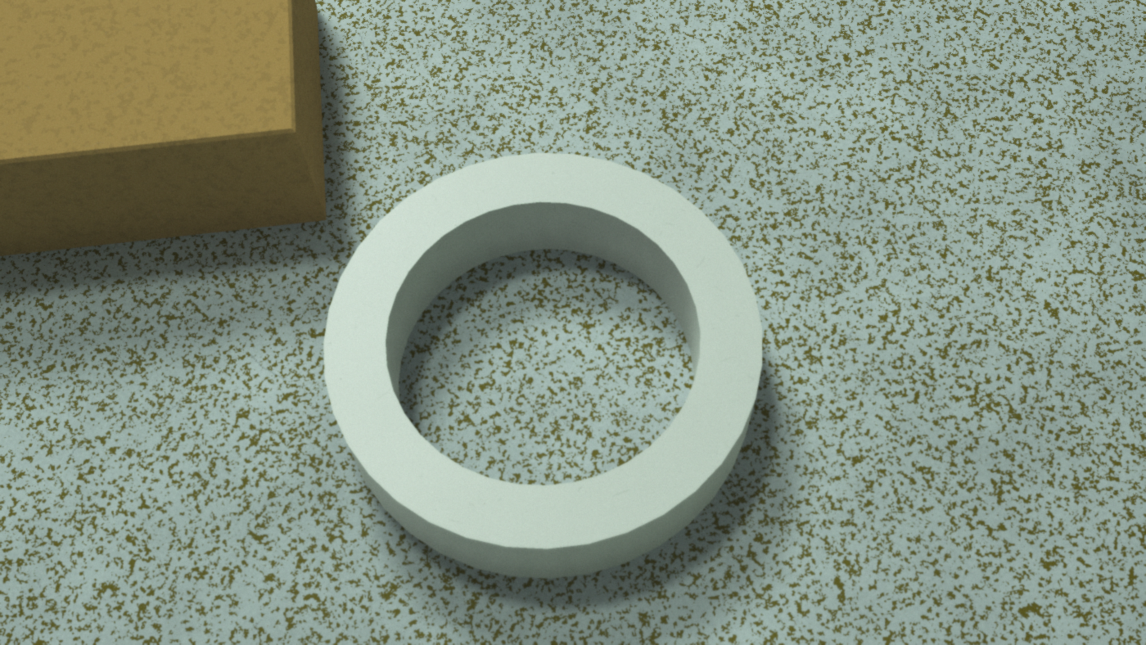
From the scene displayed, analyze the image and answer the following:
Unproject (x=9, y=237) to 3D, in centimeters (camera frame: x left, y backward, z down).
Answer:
(14.9, -35.3, -2.2)

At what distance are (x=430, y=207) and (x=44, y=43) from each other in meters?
0.107

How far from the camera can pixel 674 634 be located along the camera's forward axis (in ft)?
1.026

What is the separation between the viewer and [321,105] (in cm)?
38.1

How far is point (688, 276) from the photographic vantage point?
32.8 centimetres

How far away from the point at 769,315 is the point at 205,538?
0.153m

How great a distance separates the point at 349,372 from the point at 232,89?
7.8 cm

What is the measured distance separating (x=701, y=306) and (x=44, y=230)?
0.572ft

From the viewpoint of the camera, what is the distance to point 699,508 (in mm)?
322

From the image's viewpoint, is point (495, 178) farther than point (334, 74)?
No

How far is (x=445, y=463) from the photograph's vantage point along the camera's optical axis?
30.7 centimetres

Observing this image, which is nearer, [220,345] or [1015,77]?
[220,345]

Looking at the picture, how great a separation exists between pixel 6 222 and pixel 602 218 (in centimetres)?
15.5

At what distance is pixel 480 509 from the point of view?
30.2cm

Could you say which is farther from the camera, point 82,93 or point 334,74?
point 334,74

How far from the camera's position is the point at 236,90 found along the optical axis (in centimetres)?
33.2

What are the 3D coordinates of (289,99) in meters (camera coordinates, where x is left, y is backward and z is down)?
(0.070, -0.331, -0.055)

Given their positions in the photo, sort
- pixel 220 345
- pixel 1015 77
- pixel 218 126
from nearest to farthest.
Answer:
pixel 218 126 < pixel 220 345 < pixel 1015 77

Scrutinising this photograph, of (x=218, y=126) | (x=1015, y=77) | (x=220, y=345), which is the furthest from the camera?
(x=1015, y=77)

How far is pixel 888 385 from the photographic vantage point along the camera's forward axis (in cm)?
34.0

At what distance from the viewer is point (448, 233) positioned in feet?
1.100

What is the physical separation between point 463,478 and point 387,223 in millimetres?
71

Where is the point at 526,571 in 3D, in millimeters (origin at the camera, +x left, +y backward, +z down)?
(11, -315, 59)
